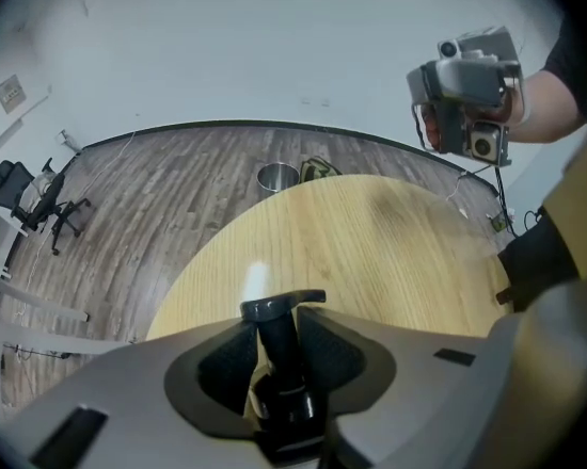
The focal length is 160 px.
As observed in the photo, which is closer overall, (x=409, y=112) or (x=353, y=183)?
(x=353, y=183)

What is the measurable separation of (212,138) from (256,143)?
58.0cm

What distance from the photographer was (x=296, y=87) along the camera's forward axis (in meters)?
1.40

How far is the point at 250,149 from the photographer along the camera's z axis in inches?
59.98

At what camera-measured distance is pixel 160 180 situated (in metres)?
1.20

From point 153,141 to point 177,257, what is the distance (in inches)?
78.41

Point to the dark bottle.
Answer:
(279, 350)

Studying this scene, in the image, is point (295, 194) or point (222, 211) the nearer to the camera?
point (295, 194)

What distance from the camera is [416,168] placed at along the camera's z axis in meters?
1.70

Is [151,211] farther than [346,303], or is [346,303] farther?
[151,211]

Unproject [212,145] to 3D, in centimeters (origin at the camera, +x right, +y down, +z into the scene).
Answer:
(-89.1, -100.6, 152.8)

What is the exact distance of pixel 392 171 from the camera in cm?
157.1

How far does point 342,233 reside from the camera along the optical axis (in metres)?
0.20

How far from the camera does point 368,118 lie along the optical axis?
65.10 inches

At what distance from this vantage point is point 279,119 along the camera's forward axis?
1.73 metres

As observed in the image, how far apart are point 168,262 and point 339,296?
1.10 meters

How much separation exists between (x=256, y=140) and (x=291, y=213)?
1809 millimetres

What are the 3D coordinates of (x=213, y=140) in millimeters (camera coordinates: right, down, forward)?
(-921, -1119, 1589)
